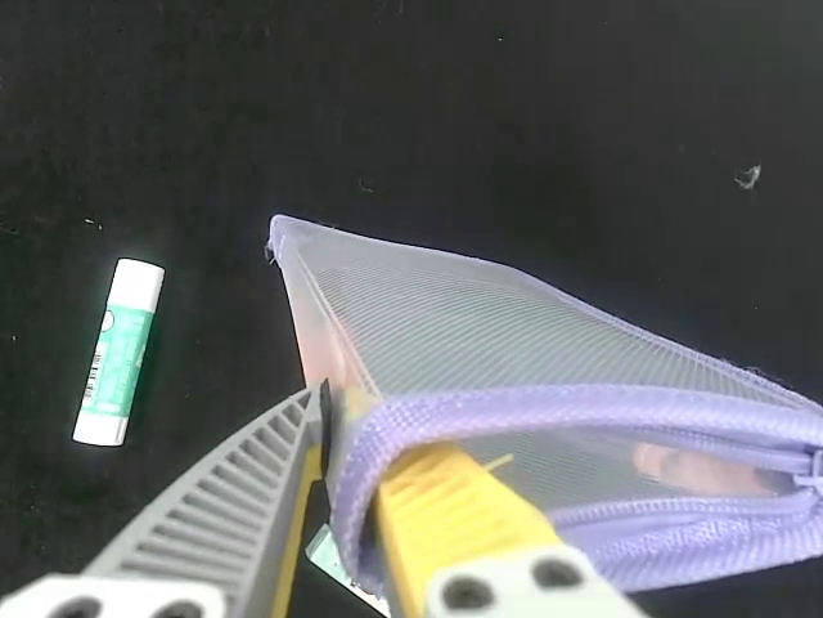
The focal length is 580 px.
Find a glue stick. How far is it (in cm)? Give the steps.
Position in the image: (120, 352)
Edges: (96, 444), (142, 261)
Size in the image = √((142 − 96)² + (444 − 261)²) = 189 px
Physical size ≈ 8.3 cm
Distance from the camera = focal length × physical size ÷ size in the image = 580 × 8.3 ÷ 189 = 25.5 cm
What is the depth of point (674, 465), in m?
0.141
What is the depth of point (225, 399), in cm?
28.7
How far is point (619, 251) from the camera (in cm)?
34.9
